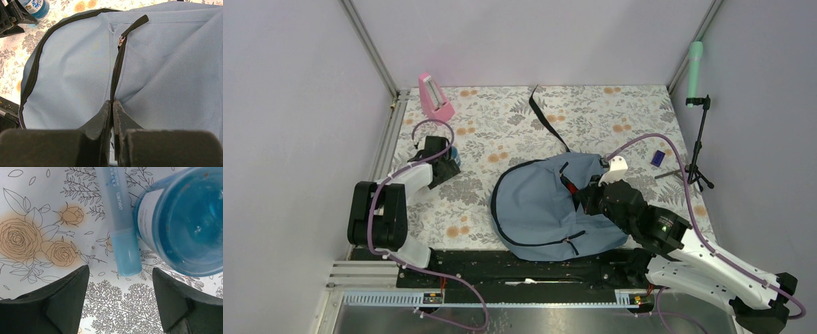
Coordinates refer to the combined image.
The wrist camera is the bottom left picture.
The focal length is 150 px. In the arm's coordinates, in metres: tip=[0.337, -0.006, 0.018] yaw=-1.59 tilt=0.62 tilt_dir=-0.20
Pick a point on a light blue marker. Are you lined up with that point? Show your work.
Light blue marker: pixel (123, 233)
Going straight down, the gripper lands at: (119, 270)
Error right in the image ≈ 0.002 m
Error up in the image ≈ 0.038 m
Image right, in the arm's axes = (cos(yaw), sin(yaw)) = (cos(-1.59), sin(-1.59)) = (-0.019, -1.000)
Image up, in the arm's axes = (-sin(yaw), cos(yaw)) = (1.000, -0.019)
Move = error right × image right + error up × image up = 0.002 × (-0.019, -1.000) + 0.038 × (1.000, -0.019) = (0.038, -0.003) m
Goal = tip + move = (0.337, -0.006) + (0.038, -0.003) = (0.375, -0.009) m
Length of the move = √(0.038² + (-0.003)²) = 0.038 m
Lined up (within 0.02 m)? 0.038 ≥ 0.02, so no
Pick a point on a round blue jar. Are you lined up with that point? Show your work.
Round blue jar: pixel (203, 219)
Going straight down, the gripper lands at: (119, 270)
Error right in the image ≈ 0.038 m
Error up in the image ≈ 0.053 m
Image right, in the arm's axes = (cos(yaw), sin(yaw)) = (cos(-1.59), sin(-1.59)) = (-0.019, -1.000)
Image up, in the arm's axes = (-sin(yaw), cos(yaw)) = (1.000, -0.019)
Move = error right × image right + error up × image up = 0.038 × (-0.019, -1.000) + 0.053 × (1.000, -0.019) = (0.052, -0.039) m
Goal = tip + move = (0.337, -0.006) + (0.052, -0.039) = (0.389, -0.045) m
Length of the move = √(0.052² + (-0.039)²) = 0.065 m
Lined up (within 0.02 m)? 0.065 ≥ 0.02, so no
